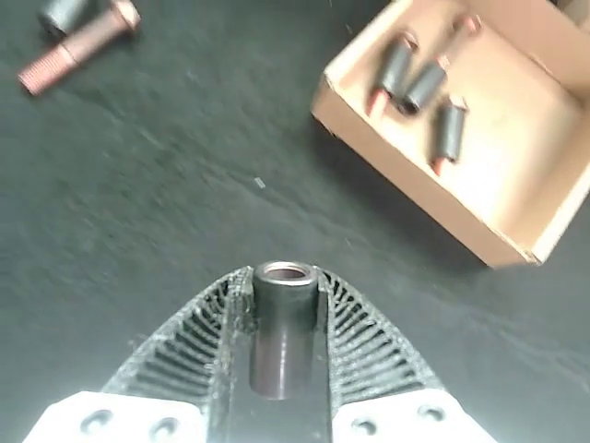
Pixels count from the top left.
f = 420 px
How far from the camera would you say the dark sleeve at x=281, y=342 is? No need to be exact.
=> 121 millimetres.
what depth is point x=97, y=321 at
No need to be exact.
=> 229 millimetres.
Check if point x=454, y=269 is closer to camera than point x=41, y=383. Yes or no?
=> No.
For this image, is point x=27, y=214 less than 560 millimetres away from the camera? Yes or no?
=> Yes.
